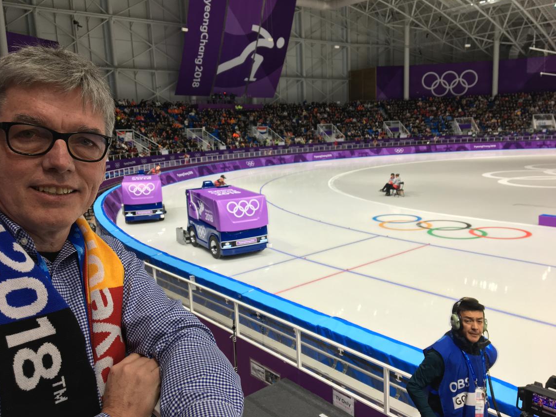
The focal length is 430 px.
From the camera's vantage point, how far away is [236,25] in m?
35.8

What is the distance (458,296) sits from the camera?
7935mm

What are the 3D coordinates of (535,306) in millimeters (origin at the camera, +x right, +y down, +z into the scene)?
(4457, 1691, 7429)

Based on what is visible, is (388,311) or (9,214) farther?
(388,311)

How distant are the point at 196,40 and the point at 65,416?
37047 millimetres

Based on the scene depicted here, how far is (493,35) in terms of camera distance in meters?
56.9

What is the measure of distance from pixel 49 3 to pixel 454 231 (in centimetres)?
3567

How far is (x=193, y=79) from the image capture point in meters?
38.8

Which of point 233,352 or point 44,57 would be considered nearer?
point 44,57

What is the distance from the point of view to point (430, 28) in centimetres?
5540

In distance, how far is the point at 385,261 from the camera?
1031 centimetres

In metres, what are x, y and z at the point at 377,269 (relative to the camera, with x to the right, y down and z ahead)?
(2.24, 1.38, 9.66)

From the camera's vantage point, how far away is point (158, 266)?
25.9 feet

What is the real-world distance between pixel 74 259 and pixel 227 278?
530 cm

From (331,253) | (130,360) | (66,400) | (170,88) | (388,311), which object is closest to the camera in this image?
(66,400)

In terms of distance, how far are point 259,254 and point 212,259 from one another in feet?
4.04

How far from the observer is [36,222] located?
130 cm

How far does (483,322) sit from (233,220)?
837cm

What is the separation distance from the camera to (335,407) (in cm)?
334

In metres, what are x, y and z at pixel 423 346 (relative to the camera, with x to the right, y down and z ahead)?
(2.07, 1.96, 6.11)

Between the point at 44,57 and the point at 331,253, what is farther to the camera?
the point at 331,253

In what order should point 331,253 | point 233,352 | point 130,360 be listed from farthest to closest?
point 331,253 → point 233,352 → point 130,360

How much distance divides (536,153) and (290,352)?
41.0m
